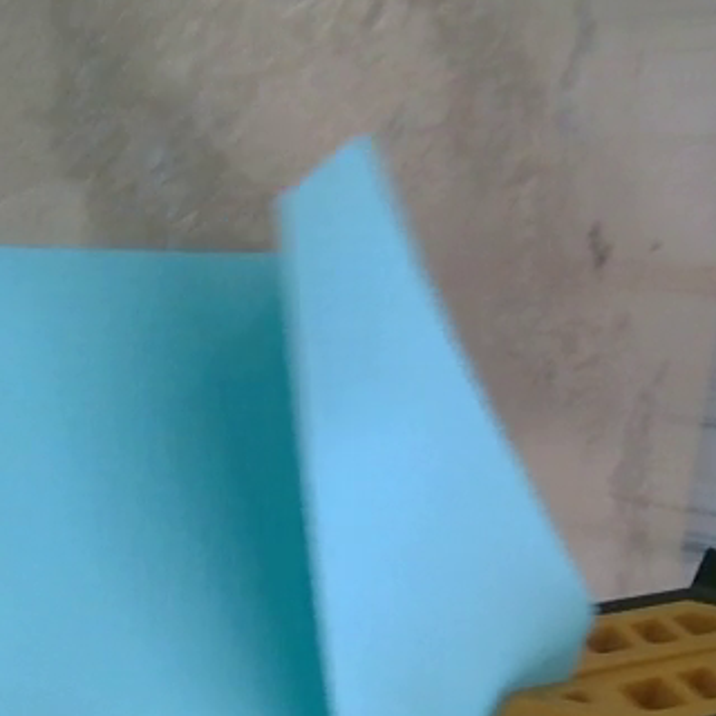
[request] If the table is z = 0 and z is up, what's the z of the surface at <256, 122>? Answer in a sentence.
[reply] Relative to the table, the height of the surface at <256, 122> is 0 mm.
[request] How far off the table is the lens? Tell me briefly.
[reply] The camera is 121 mm above the table.
